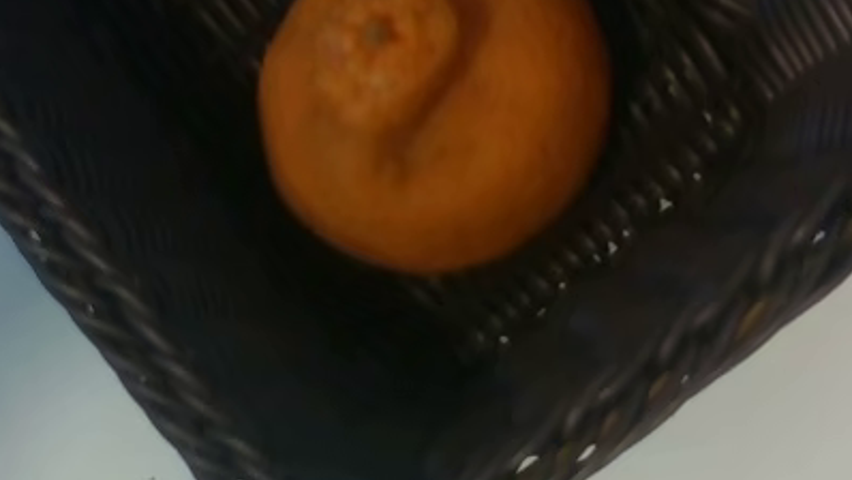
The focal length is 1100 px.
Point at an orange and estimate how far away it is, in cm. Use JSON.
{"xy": [437, 73], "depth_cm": 26.8}
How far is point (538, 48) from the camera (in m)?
0.28
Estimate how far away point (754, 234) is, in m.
0.22
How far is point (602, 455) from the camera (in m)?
0.21
